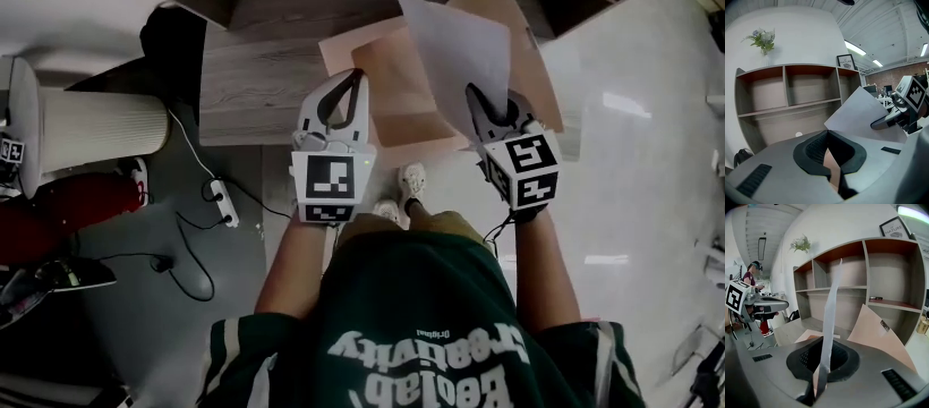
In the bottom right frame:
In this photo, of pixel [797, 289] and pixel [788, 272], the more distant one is pixel [788, 272].
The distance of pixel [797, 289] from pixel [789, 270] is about 67.7cm.
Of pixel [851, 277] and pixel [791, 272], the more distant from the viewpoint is pixel [791, 272].
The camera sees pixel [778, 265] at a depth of 133.9cm.
